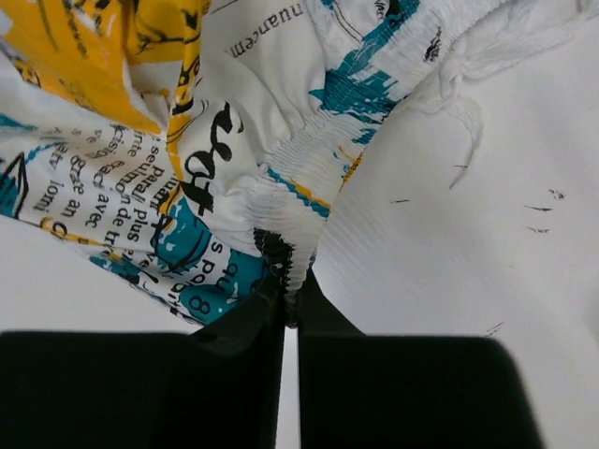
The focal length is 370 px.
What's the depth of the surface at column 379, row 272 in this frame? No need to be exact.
Looks like 22cm.
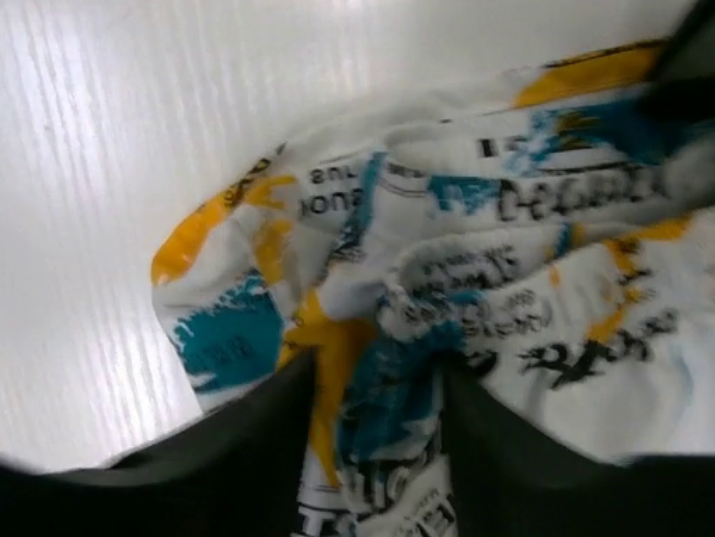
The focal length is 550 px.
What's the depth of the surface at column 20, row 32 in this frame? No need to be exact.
Looks like 17cm.
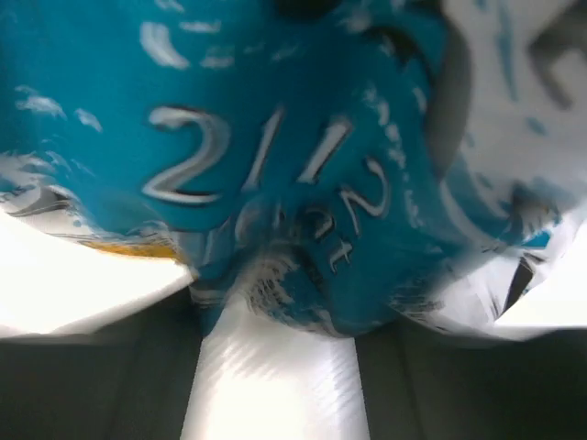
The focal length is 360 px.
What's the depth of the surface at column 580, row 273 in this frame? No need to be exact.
Looks like 17cm.
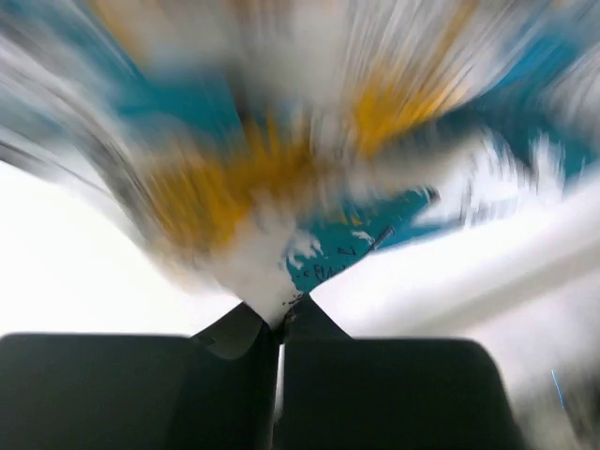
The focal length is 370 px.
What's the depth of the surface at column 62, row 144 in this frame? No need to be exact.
Looks like 17cm.
